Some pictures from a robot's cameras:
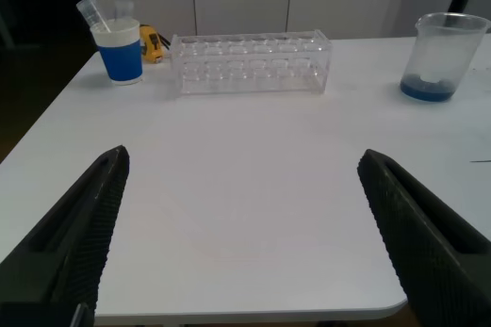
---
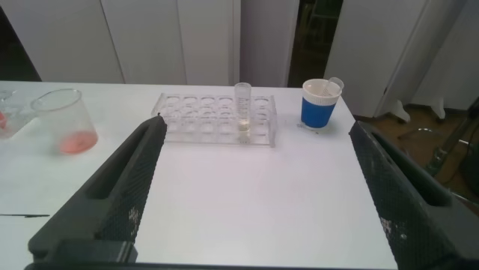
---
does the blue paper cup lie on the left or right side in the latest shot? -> right
